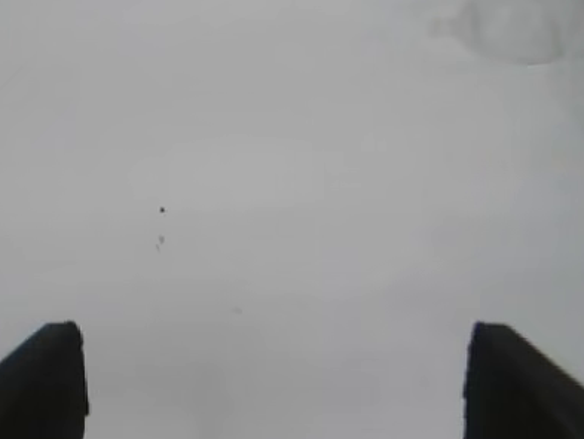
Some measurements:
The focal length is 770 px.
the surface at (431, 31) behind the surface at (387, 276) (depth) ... 0.092 meters
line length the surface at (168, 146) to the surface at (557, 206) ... 0.216 meters
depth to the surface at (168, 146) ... 0.440 meters
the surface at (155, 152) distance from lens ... 0.438 meters
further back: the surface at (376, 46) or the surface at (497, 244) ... The surface at (376, 46)
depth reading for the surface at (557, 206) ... 0.405 meters
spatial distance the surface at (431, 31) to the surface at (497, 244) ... 0.156 meters
